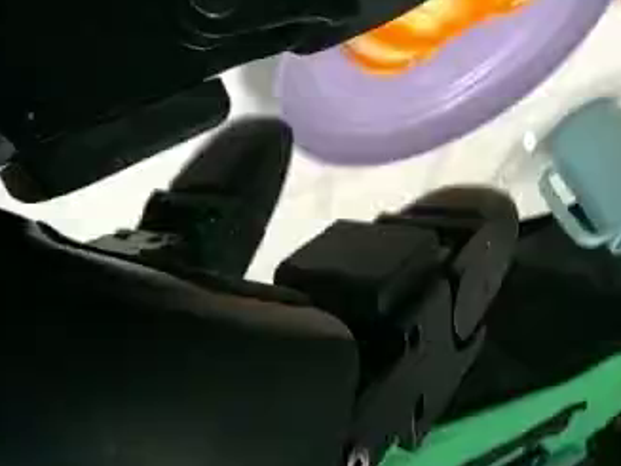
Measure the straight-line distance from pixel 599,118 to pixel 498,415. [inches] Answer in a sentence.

Going straight from pixel 599,118 to pixel 498,415 covers 19.0 inches.

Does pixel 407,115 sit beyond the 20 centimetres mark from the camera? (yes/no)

Yes

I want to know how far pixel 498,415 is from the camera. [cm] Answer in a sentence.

Pixel 498,415 is at a depth of 90.1 centimetres.

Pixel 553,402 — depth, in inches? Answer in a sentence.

Pixel 553,402 is at a depth of 37.9 inches.

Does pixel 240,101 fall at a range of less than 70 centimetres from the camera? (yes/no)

Yes

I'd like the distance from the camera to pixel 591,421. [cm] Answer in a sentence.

Pixel 591,421 has a depth from the camera of 122.5 centimetres.

